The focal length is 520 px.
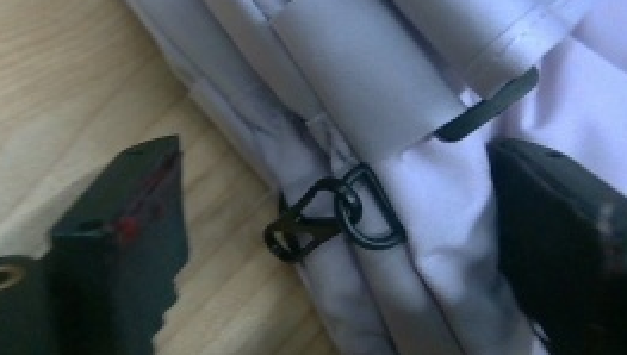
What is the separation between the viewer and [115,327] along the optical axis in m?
0.067

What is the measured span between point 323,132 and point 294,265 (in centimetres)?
3.9

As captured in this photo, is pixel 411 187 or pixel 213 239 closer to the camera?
pixel 411 187

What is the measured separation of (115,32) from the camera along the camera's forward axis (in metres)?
0.119

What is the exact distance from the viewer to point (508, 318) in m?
0.085

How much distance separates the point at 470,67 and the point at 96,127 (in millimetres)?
78

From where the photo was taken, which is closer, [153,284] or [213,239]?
[153,284]

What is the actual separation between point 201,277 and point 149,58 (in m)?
0.053

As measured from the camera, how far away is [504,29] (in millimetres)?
67

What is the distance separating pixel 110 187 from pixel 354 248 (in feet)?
0.128

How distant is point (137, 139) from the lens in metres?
0.111

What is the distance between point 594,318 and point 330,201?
0.129ft

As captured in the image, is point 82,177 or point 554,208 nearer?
point 554,208

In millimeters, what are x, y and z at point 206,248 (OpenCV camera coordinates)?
(-22, 15, 107)

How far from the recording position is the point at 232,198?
0.370 ft

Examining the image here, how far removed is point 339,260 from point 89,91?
0.068 metres

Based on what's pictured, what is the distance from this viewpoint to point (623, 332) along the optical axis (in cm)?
6.6

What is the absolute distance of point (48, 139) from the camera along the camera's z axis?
10.4 centimetres

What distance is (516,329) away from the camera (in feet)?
0.281

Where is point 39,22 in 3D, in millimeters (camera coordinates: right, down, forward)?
(-62, -35, 113)

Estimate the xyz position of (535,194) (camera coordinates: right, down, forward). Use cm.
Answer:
(3.3, 0.2, 7.8)
